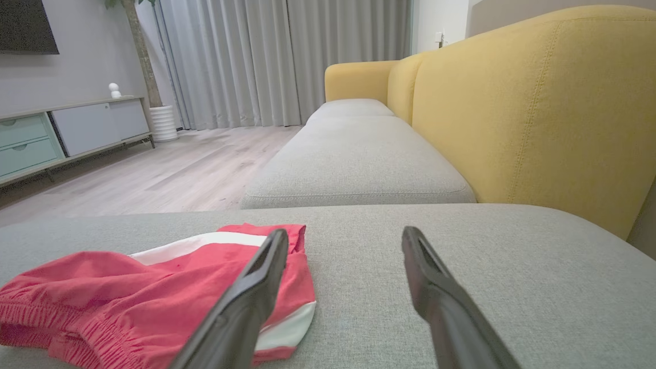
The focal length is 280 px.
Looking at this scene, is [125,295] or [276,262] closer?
[276,262]

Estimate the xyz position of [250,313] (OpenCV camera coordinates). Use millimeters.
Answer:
(-21, 34, 72)

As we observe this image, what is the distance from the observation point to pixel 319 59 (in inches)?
136.88

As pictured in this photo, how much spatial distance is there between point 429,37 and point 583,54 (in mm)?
2235

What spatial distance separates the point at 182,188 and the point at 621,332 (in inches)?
74.57

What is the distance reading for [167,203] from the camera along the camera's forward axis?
151.4cm

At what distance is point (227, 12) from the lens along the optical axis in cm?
342.9

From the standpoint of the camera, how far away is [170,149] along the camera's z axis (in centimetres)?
281.2

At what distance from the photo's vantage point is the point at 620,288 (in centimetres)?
24.5

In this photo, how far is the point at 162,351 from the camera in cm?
17.2

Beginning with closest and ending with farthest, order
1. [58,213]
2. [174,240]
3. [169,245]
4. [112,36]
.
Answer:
[169,245] < [174,240] < [58,213] < [112,36]

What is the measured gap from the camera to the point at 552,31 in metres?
0.482

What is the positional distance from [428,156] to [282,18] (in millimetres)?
3236

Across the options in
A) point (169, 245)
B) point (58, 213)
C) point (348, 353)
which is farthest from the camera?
point (58, 213)

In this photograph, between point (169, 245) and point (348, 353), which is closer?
point (348, 353)

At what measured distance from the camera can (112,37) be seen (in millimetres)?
2917

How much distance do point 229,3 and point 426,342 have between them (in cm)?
403.1

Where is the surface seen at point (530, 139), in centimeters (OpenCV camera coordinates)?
(37.6, -8.5, 51.4)

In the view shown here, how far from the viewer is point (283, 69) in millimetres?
3549

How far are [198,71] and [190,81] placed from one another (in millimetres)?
174

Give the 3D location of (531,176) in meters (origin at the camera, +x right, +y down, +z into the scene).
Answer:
(0.393, -0.017, 0.528)

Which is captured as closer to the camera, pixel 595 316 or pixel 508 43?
pixel 595 316

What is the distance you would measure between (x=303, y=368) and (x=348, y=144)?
0.745 metres
